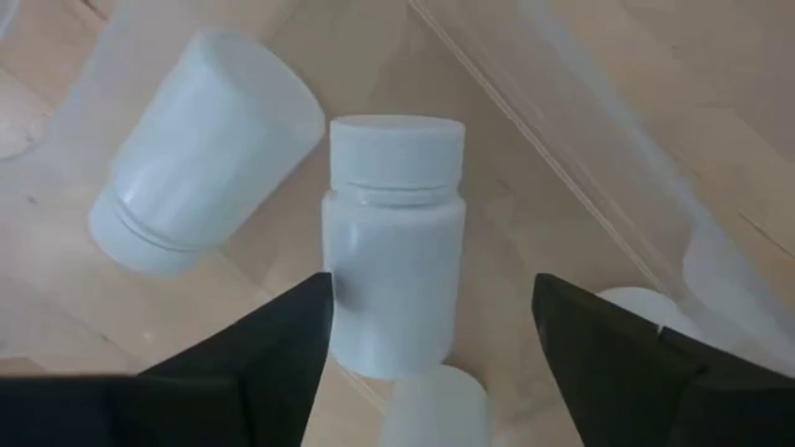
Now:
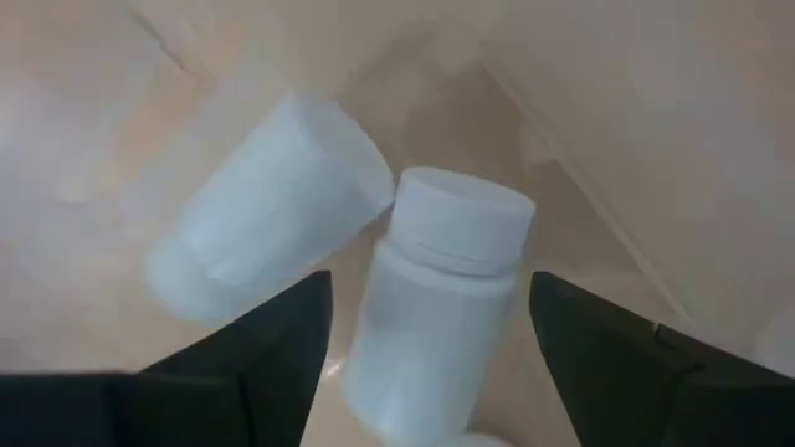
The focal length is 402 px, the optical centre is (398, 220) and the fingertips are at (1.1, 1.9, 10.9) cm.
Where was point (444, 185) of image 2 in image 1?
[373, 125]
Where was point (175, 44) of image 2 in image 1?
out of view
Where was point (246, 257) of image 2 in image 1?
[187, 202]
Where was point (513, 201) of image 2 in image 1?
[442, 126]
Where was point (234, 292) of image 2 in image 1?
[180, 239]
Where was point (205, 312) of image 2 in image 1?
[155, 263]
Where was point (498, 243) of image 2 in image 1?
[436, 168]
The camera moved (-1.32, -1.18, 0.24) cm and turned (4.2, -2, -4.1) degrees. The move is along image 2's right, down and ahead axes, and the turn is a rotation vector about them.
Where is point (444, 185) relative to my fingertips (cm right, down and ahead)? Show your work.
Same point in image 1: (373, 125)
Lens distortion: small
Without the rotation = (373, 125) rotated by (-4.2, 2, 4.1) degrees = (393, 155)
Disparity in x = 393 - 444 = -51 px
Pixels from centre = 393 - 398 = -5 px
Depth = (focal length * move right - pixels from centre * move ahead) / disparity = (402 * (-1.32) - (-5) * 0.24) / (-51) = (-530.64 - (-1.2)) / (-51) = -529.44 / (-51) = 10.4 cm
Right of the camera = (x - centre x) * depth / focal length = (444 - 398) * 10.4 / 402 = 1.2 cm
Down from the camera = (y - centre y) * depth / focal length = (185 - 220) * 10.4 / 402 = -0.9 cm
Offset = (right, down, depth) - fingertips = (1.2, -0.9, 10.4) - (1.1, 1.9, 10.9) = (0.1, -2.8, -0.5) cm
Between the fingers? no
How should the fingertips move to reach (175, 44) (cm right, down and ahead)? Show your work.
Same point in image 1: out of view, so can't triangulate
Depth: about 14.0 cm
Right of the camera: about -7.9 cm
Down from the camera: about -6.2 cm
Offset = (right, down, depth) - fingertips = (-7.9, -6.2, 14.0) - (1.1, 1.9, 10.9) = (-9.0, -8.1, 3.1) cm
Between the fingers? no
